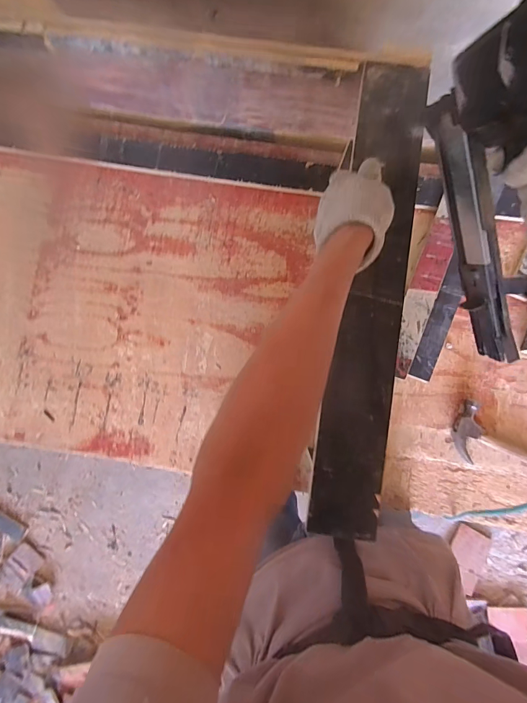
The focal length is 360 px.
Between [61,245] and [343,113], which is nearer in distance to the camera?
[343,113]

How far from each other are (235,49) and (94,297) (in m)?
0.589

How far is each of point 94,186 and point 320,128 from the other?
0.567m

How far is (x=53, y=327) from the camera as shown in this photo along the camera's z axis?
82.6 cm

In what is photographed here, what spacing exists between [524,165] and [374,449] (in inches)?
11.78

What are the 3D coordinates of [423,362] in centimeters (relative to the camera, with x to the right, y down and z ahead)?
(35.2, 2.4, 78.0)

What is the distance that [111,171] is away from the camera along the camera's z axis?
84.7 centimetres

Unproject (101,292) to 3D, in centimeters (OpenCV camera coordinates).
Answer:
(-37.8, -13.7, 83.2)

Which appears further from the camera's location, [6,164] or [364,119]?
[6,164]

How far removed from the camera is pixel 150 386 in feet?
2.676

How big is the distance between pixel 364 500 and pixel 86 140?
95.8cm

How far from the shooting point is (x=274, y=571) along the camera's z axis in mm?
470

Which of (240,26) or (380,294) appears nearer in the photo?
(380,294)

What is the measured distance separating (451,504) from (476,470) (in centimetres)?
9.3

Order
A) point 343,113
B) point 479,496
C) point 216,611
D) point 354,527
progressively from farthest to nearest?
point 479,496 → point 343,113 → point 354,527 → point 216,611

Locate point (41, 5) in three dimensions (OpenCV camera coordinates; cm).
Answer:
(-39.1, -61.0, 62.7)

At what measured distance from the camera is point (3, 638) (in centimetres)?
132.5

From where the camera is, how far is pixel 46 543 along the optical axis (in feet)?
4.558

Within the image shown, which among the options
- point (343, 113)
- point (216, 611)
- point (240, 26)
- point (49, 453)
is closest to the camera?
point (216, 611)

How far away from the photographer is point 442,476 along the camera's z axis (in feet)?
2.564

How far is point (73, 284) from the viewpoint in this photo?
2.745 ft

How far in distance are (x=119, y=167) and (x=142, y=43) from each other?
44.7cm

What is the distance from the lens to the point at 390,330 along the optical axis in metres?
0.412
